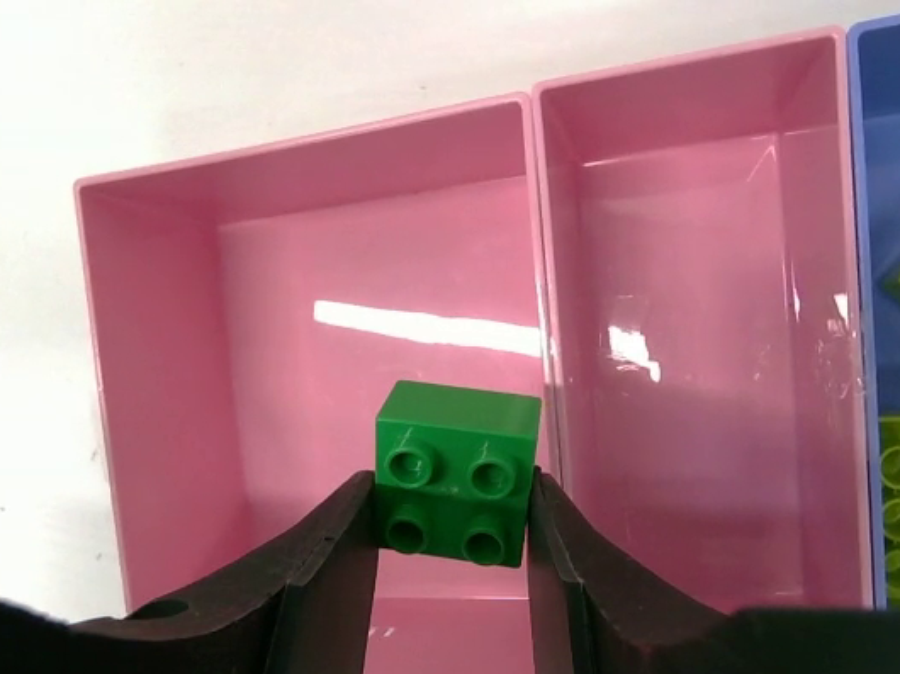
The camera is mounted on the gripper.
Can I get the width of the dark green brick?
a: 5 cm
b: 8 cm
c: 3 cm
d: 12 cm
c
